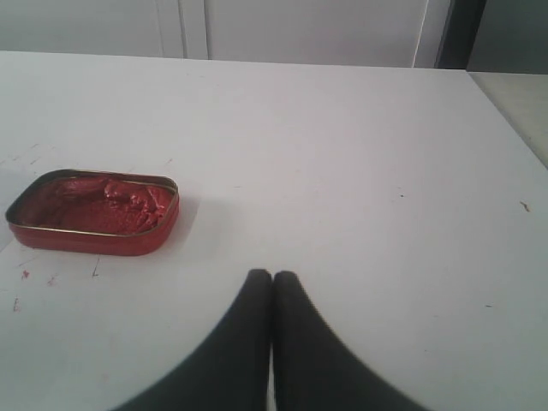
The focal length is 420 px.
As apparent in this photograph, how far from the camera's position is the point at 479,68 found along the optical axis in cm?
75.6

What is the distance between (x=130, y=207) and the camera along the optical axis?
0.365 metres

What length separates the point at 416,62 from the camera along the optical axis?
0.757 metres

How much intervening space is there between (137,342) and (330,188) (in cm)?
22.1

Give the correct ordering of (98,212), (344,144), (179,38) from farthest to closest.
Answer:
(179,38)
(344,144)
(98,212)

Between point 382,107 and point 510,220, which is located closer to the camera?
point 510,220

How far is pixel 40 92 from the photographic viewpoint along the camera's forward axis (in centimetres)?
57.8

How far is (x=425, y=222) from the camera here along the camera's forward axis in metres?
0.375

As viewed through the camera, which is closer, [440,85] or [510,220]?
[510,220]

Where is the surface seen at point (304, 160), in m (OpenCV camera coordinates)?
(0.034, -0.030, 0.453)

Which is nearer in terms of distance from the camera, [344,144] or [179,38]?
[344,144]

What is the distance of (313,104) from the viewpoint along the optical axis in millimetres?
557

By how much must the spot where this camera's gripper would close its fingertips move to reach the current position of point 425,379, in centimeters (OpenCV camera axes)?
(9.4, 8.5, 14.0)

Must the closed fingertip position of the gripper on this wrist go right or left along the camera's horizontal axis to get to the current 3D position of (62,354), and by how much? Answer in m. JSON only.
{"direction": "left", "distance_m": 0.136}

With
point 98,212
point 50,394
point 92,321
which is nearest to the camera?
point 50,394

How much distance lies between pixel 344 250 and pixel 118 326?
17.9 centimetres

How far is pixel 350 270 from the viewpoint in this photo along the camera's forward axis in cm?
33.0

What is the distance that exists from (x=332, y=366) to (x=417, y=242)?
0.994ft

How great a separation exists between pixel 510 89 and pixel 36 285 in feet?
2.077

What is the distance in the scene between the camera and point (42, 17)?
2.583 feet

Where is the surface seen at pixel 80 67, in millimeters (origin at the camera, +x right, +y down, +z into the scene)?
(-291, -184, 645)

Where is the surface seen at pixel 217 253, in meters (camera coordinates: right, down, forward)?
(-0.046, 0.053, 0.347)

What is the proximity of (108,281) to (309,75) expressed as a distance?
428 mm

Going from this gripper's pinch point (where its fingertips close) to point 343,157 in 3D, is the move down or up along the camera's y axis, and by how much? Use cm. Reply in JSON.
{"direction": "up", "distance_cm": 6.5}

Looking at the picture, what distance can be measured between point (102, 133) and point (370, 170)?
1.020 feet

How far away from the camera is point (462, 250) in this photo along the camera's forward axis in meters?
0.348

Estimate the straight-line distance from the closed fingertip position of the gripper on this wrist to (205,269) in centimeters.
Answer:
22.1
